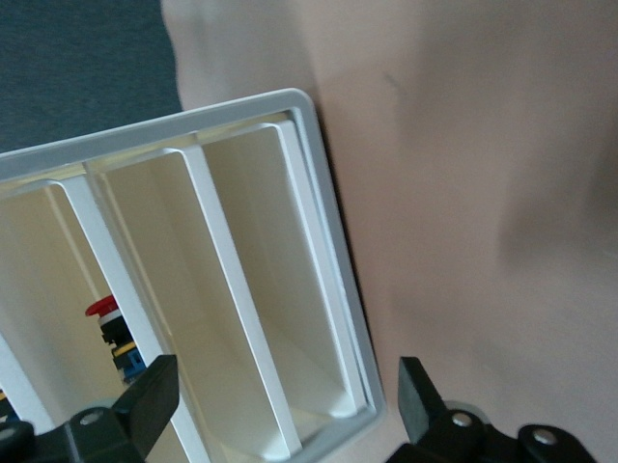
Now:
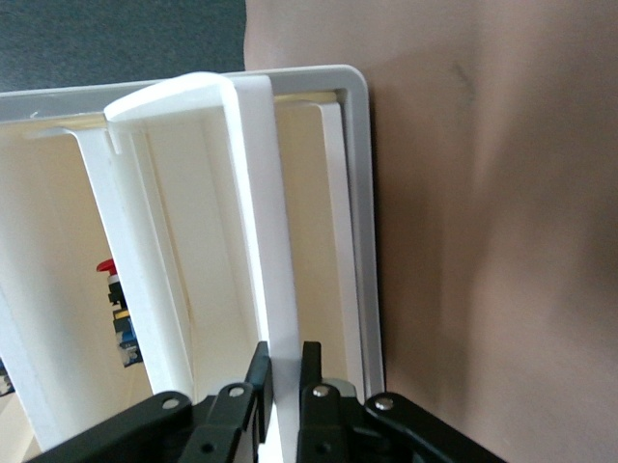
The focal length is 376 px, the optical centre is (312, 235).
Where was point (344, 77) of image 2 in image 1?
[290, 99]
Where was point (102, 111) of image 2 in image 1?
[84, 160]
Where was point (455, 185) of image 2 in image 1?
[403, 170]
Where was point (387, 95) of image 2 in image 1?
[331, 107]
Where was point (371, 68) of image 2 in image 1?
[312, 87]
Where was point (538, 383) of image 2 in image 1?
[499, 309]
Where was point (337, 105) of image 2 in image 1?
[290, 122]
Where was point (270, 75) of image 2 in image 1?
[229, 105]
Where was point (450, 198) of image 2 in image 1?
[401, 181]
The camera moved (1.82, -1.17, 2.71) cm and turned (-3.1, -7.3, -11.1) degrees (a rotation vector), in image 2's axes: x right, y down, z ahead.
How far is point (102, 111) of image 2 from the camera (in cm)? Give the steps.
Same point in image 1: (84, 160)
Lens distortion: small
Without the rotation = (84, 160) rotated by (3.1, 7.3, 11.1) degrees = (161, 108)
Shift in x = 161 − 102 = 59 px
Pixels from centre = 161 − 312 = -151 px
Depth = (focal length × move right − pixels from centre × move ahead) / shift = (376 × 1.82 − (-151) × 2.71) / 59 = (684.32 − (-409.21)) / 59 = 1093.53 / 59 = 18.5 cm
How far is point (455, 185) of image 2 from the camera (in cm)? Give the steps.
Same point in image 1: (403, 170)
Lens distortion: small
Without the rotation = (403, 170) rotated by (3.1, 7.3, 11.1) degrees = (470, 170)
Shift in x = 470 − 455 = 15 px
Pixels from centre = 470 − 312 = 158 px
Depth = (focal length × move right − pixels from centre × move ahead) / shift = (376 × 1.82 − 158 × 2.71) / 15 = (684.32 − 428.18) / 15 = 256.14 / 15 = 17.1 cm
